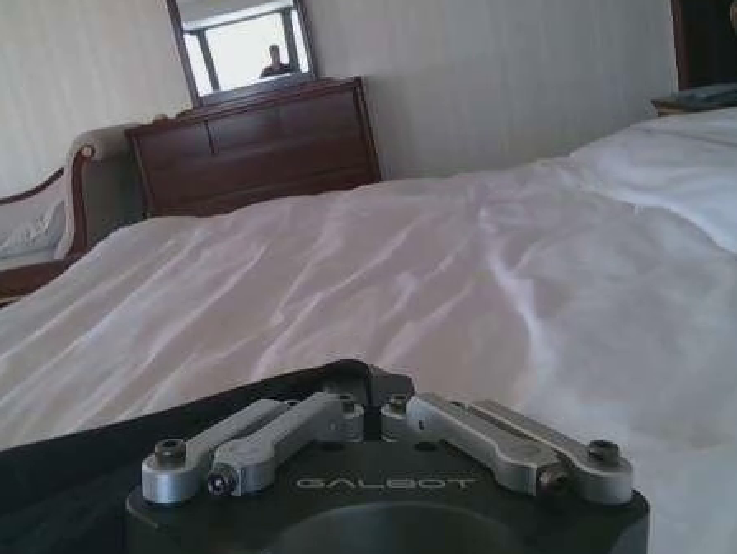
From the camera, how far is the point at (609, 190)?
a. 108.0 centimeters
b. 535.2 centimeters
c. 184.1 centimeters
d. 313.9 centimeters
a. 108.0 centimeters
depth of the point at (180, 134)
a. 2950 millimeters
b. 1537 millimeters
a. 2950 millimeters
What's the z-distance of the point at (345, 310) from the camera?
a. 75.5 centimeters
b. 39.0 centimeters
a. 75.5 centimeters
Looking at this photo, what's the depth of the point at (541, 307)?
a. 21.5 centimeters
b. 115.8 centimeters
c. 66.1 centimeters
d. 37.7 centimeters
c. 66.1 centimeters
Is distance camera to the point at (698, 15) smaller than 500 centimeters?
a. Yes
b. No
a. Yes
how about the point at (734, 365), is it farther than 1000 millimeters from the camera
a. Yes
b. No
b. No
